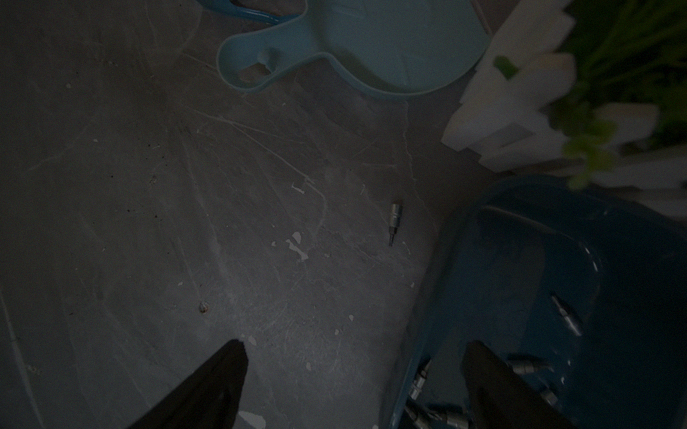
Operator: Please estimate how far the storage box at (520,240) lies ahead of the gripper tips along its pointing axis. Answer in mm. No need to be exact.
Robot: About 115 mm along the axis.
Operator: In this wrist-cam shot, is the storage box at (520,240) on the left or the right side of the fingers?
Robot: Confirmed: right.
